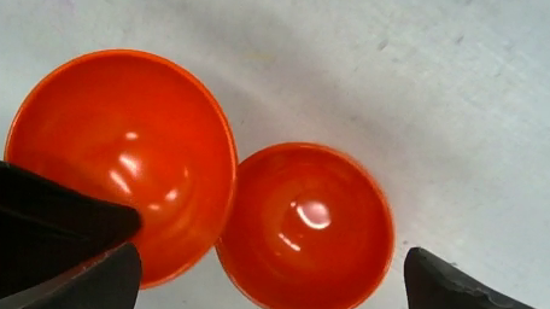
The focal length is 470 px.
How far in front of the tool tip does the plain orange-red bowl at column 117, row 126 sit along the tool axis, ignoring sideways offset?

I'd say 0.110 metres.

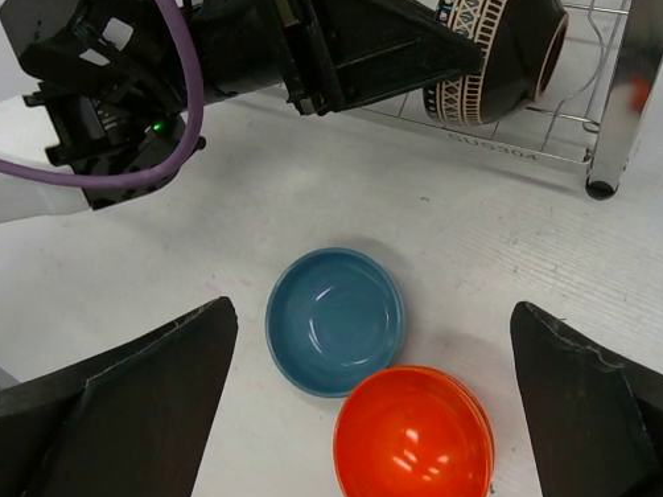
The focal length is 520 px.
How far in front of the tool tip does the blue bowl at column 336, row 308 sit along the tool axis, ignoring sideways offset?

I'd say 0.164 metres.

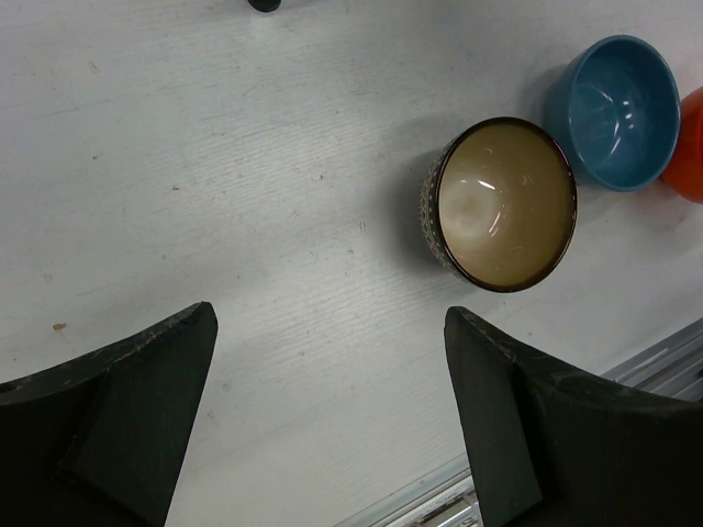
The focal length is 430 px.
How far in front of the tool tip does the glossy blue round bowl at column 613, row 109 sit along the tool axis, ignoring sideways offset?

I'd say 0.258 metres.

